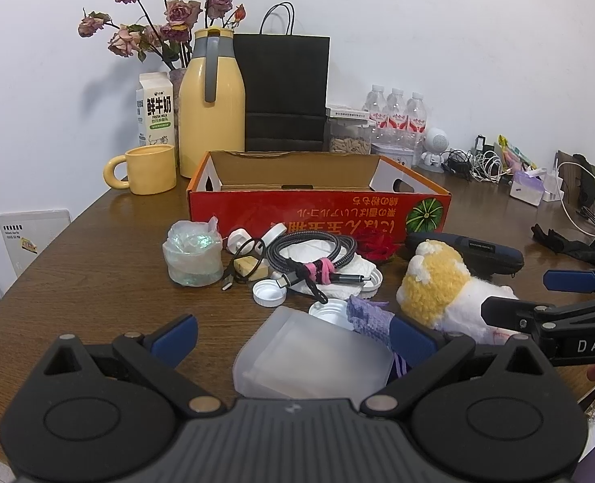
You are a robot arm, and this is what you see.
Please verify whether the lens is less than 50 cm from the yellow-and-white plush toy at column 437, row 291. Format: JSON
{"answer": true}

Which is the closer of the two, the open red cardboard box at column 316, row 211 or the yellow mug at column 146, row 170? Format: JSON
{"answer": "open red cardboard box"}

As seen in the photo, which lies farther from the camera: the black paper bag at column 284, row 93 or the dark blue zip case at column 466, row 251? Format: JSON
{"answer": "black paper bag"}

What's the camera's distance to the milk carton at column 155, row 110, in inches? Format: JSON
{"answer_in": 22.4}

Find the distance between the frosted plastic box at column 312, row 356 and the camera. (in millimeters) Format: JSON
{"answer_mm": 162}

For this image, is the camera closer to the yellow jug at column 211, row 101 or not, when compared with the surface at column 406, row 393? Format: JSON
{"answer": false}

